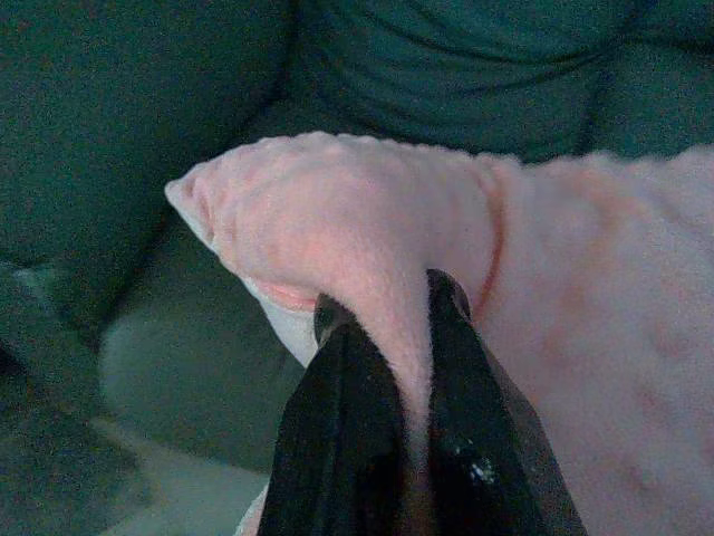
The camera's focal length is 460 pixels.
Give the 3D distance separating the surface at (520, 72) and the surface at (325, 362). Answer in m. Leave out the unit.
0.718
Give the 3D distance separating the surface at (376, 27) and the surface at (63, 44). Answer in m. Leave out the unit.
0.416
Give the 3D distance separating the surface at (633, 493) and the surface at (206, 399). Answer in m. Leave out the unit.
0.368
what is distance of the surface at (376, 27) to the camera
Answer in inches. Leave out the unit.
25.3
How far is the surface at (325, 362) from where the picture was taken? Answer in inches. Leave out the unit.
2.6
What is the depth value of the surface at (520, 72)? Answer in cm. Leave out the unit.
67.2
